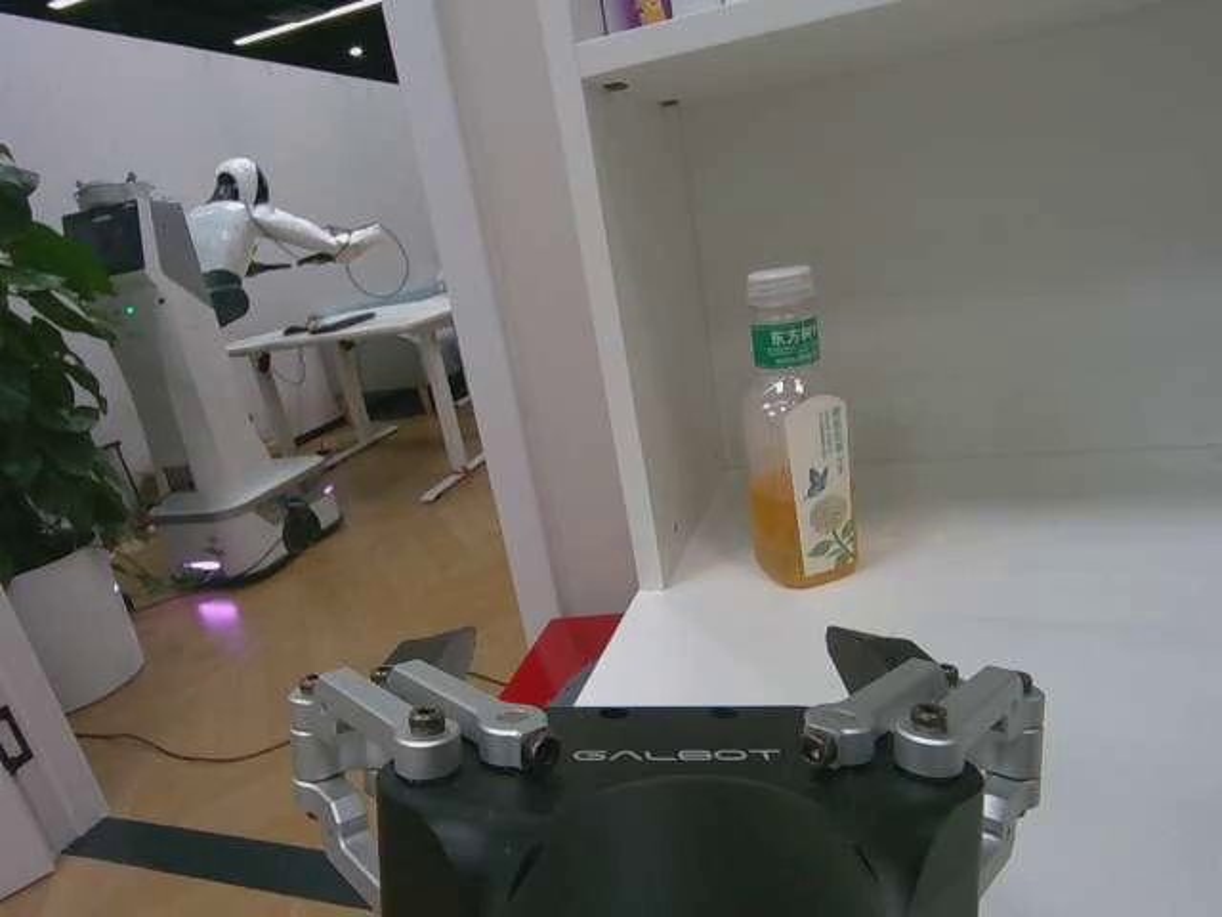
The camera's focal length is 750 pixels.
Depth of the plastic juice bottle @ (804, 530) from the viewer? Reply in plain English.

The distance between the lens and the plastic juice bottle @ (804, 530) is 479 mm.

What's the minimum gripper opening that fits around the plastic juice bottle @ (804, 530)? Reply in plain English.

To grasp the plastic juice bottle @ (804, 530), the gripper must open about 63 mm.

